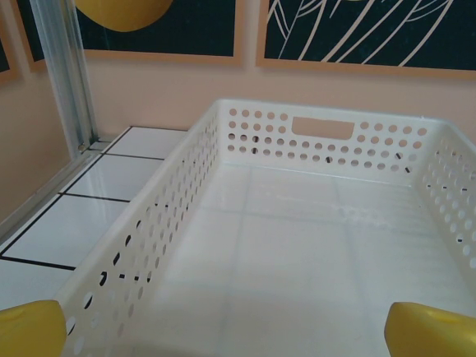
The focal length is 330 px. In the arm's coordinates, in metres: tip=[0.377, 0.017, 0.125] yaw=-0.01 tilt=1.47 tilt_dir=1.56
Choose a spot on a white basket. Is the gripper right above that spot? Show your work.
White basket: at (288, 141)
Spot straight below the gripper: below the picture
Gap right in the picture: about 0.079 m
Gap up in the picture: about 0.301 m
Picture right, in the arm's axes = (cos(yaw), sin(yaw)) = (cos(-0.01), sin(-0.01)) = (1.000, -0.010)
Picture up, in the arm's axes = (-sin(yaw), cos(yaw)) = (0.010, 1.000)
Move = gap right * picture right + gap up * picture up = 0.079 * (1.000, -0.010) + 0.301 * (0.010, 1.000) = (0.082, 0.300) m
New position = tip + move = (0.377, 0.017) + (0.082, 0.300) = (0.459, 0.317) m
Length of the move = sqrt(0.082^2 + 0.300^2) = 0.311 m
Lined up (within 0.02 m)? 0.311 >= 0.02, so no
